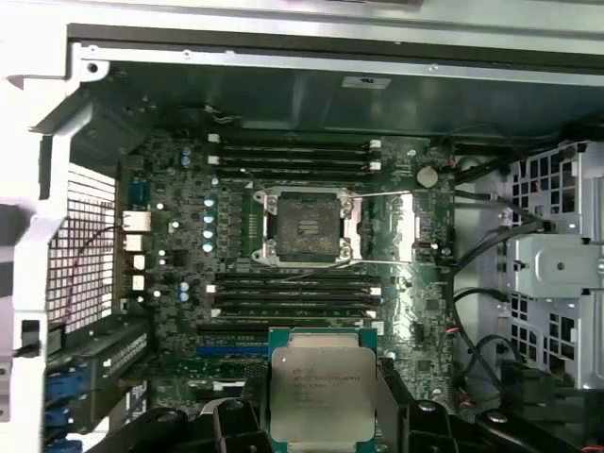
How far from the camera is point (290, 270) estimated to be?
35.3cm

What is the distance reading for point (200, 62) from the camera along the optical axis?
0.203 m

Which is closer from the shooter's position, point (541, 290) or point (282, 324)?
point (541, 290)

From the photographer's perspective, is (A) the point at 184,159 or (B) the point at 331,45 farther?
(A) the point at 184,159

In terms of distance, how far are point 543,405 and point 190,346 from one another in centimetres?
29.7

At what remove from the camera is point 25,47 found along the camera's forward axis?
196mm

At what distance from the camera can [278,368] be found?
0.151 meters

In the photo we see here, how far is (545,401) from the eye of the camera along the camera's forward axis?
11.35 inches

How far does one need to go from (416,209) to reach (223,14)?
0.275 m

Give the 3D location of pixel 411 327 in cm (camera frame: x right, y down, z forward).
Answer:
(10.7, 9.4, 35.9)

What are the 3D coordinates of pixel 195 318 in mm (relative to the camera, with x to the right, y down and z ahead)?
(-96, 81, 345)

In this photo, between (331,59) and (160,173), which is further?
(160,173)

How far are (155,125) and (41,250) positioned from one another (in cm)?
18.1

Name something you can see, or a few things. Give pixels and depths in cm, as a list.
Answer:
- cpu [321, 386]: 15.1 cm

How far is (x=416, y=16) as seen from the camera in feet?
1.283

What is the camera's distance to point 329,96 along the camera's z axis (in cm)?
26.7

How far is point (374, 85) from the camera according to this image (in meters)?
0.244

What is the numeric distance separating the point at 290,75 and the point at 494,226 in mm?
275
